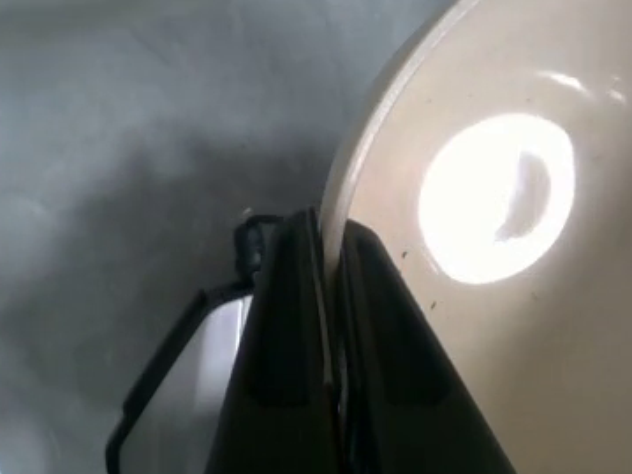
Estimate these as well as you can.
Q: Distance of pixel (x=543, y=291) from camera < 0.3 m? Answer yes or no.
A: Yes
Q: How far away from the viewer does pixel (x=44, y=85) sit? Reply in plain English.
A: Measured from the camera, pixel (x=44, y=85) is 0.577 m away.
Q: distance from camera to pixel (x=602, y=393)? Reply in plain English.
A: The range from the camera to pixel (x=602, y=393) is 0.160 m.
